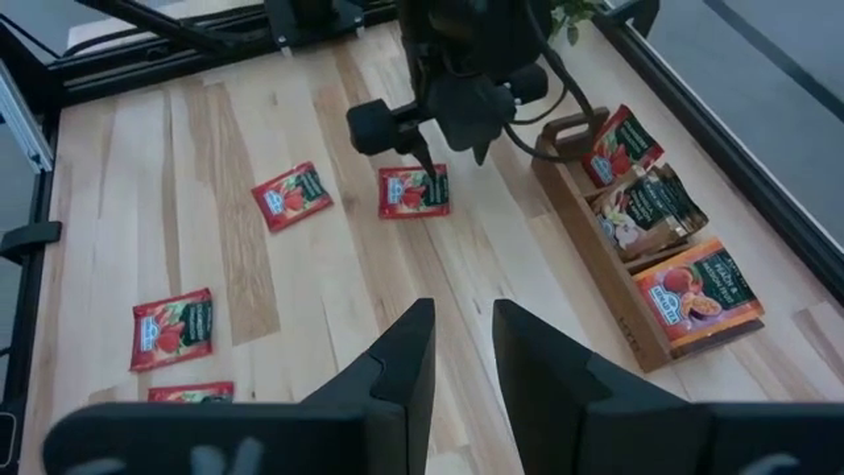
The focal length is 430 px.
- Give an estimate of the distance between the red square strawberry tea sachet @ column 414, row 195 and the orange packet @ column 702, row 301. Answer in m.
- Around 0.280 m.
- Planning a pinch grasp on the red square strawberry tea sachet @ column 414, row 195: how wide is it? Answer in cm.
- 7.3 cm, roughly.
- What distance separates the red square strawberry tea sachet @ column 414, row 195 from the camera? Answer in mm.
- Looks like 464 mm.
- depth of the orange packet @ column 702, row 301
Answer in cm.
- The orange packet @ column 702, row 301 sits about 33.3 cm away.
